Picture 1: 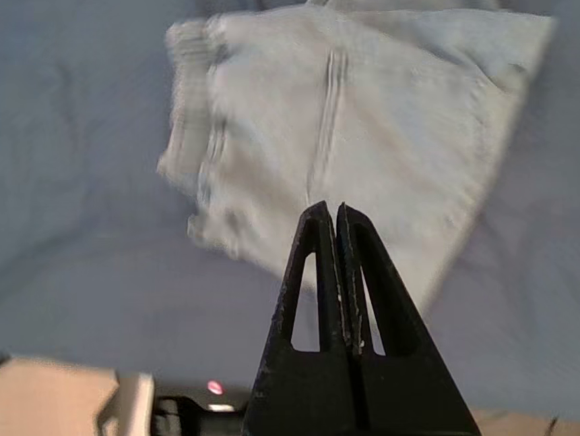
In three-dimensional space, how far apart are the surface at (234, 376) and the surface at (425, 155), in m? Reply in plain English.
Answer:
The Euclidean distance from the surface at (234, 376) to the surface at (425, 155) measures 0.292 meters.
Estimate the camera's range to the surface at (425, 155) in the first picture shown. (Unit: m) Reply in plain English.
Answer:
Measured from the camera, the surface at (425, 155) in the first picture shown is 0.352 meters away.
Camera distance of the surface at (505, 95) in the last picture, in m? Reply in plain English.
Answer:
The distance between the lens and the surface at (505, 95) in the last picture is 0.344 meters.
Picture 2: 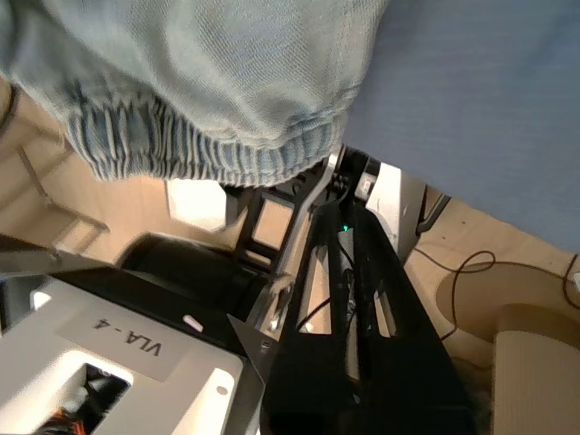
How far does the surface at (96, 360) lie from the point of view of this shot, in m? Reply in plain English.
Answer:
In this image, the depth of the surface at (96, 360) is roughly 0.314 meters.
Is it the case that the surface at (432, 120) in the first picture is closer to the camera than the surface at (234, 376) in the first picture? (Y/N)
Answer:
Y.
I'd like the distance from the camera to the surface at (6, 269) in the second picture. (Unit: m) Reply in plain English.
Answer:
The camera's distance to the surface at (6, 269) in the second picture comes out to 0.352 meters.
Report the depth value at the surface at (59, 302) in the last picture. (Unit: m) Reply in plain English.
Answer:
The image puts the surface at (59, 302) in the last picture at a depth of 0.343 meters.
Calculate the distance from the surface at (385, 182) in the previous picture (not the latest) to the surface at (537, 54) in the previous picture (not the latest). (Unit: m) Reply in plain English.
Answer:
The 3D distance between the surface at (385, 182) in the previous picture (not the latest) and the surface at (537, 54) in the previous picture (not the latest) comes to 0.152 meters.
